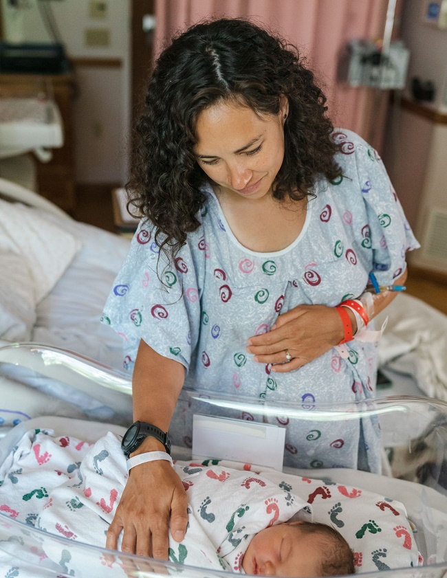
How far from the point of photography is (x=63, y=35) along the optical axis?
4.30 metres

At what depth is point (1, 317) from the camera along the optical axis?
1.72 metres

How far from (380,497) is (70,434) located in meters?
0.61

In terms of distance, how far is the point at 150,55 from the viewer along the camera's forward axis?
14.1 feet

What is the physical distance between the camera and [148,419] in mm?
1100

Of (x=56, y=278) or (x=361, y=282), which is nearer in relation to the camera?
(x=361, y=282)

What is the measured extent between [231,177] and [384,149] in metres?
2.96

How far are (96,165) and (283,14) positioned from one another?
232 centimetres

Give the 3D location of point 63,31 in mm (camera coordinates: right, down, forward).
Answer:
(-1058, -1702, 4281)

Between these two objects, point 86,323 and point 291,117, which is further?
point 86,323

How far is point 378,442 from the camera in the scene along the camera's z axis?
4.21 ft

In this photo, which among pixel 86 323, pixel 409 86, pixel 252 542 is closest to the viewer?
pixel 252 542

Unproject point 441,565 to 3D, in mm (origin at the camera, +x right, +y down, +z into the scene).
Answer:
(293, 372, 869)

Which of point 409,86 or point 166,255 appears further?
point 409,86

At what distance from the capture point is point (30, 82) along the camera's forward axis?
392 centimetres

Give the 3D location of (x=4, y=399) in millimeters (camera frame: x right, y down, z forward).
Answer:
(-449, 227, 1326)

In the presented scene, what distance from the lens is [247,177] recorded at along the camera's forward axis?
1.05 m

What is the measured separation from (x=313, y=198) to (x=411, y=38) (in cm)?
277

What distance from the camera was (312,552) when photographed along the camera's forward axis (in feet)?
3.29

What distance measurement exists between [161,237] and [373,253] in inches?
17.8

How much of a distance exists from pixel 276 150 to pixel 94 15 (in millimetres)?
3705

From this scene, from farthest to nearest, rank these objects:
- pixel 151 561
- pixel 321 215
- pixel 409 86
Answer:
pixel 409 86
pixel 321 215
pixel 151 561

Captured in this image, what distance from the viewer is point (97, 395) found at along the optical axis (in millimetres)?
1354
